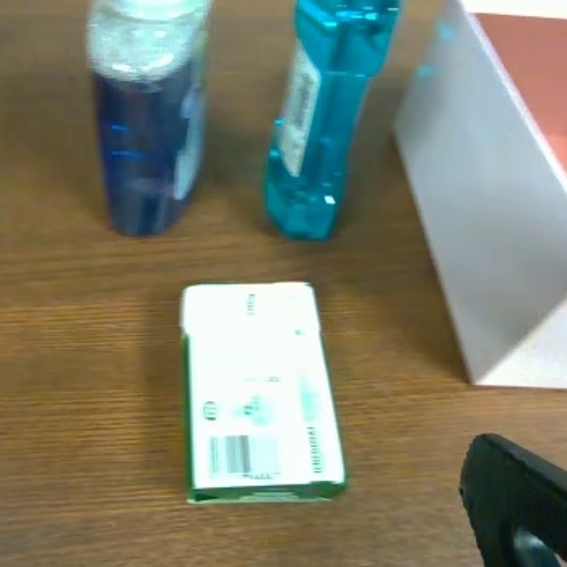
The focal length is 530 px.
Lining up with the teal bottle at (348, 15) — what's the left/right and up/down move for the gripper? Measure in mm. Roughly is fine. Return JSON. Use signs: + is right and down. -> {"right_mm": 49, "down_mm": -74}
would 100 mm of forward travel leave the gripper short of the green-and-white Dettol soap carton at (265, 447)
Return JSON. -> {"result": false}
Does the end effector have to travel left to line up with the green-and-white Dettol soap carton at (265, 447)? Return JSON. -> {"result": false}
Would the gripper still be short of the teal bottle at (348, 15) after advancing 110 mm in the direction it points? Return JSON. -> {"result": true}
